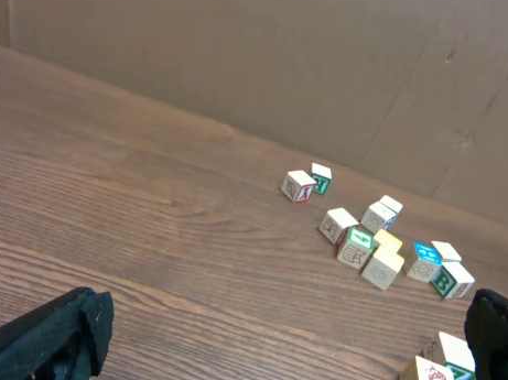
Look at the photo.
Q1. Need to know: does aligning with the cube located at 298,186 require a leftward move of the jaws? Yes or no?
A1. No.

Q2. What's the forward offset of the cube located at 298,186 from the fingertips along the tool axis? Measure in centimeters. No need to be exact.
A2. Around 35 centimeters.

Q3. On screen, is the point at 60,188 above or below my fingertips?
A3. Above.

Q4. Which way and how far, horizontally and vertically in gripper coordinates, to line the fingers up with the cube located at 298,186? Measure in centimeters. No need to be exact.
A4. Right: 3 centimeters, then down: 14 centimeters.

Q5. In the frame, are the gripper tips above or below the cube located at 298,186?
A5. Below.

